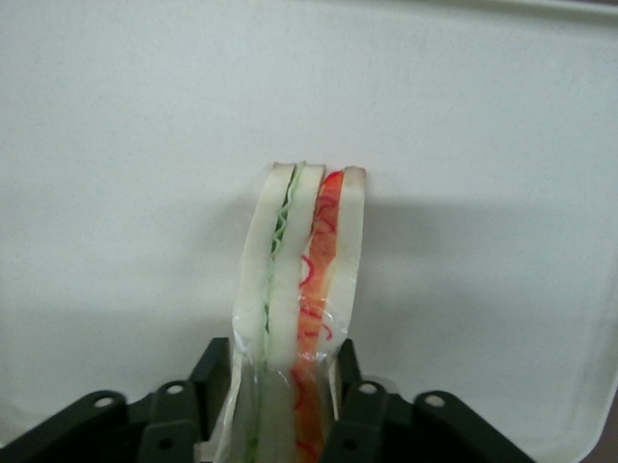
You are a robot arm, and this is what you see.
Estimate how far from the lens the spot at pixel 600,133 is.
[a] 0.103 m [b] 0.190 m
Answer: [b]
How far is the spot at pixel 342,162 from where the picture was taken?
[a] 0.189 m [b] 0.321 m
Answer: [a]
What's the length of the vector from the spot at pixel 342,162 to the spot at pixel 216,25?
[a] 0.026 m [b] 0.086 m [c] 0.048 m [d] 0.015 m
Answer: [b]
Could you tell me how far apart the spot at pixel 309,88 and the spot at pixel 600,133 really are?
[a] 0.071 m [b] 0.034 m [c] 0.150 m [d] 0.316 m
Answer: [c]
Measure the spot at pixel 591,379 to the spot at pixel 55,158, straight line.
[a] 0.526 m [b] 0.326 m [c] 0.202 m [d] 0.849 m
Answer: [b]
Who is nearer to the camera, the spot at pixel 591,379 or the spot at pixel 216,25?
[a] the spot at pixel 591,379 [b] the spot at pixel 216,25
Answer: [b]
